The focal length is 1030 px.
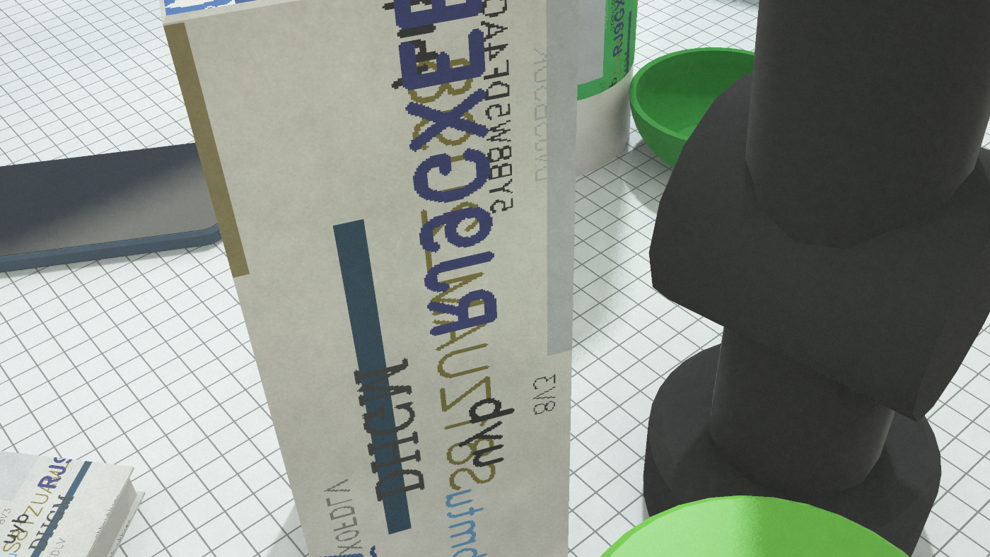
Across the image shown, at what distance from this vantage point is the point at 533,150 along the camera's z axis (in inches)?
7.61

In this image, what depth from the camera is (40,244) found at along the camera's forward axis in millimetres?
430

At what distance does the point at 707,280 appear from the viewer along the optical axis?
252 millimetres

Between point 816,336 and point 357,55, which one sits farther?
point 816,336

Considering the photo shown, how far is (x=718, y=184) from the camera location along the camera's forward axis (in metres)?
0.24

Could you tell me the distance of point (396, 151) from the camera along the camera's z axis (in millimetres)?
184

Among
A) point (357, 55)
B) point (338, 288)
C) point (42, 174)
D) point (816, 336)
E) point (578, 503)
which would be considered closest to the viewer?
point (357, 55)

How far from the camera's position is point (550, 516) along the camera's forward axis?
0.27 m

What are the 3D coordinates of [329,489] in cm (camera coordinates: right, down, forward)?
(-3.8, 4.9, 23.8)

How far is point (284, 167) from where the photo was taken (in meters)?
0.18

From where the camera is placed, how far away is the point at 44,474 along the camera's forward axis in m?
0.33

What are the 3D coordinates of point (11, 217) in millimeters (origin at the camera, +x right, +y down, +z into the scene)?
(-208, -26, 445)

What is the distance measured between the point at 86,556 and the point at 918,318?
9.53 inches

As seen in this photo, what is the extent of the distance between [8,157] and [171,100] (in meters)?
0.08

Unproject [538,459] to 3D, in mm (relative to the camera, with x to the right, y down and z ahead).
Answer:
(11, 45, 255)

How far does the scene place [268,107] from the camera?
171 millimetres

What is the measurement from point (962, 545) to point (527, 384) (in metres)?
0.17

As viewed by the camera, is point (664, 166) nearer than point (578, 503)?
No

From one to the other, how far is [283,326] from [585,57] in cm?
25.8

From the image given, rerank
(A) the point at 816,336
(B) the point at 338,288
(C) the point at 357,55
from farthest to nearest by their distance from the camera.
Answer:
1. (A) the point at 816,336
2. (B) the point at 338,288
3. (C) the point at 357,55

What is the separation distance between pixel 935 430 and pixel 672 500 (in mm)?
111

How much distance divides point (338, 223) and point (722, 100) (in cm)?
10.9

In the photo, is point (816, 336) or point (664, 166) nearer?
point (816, 336)
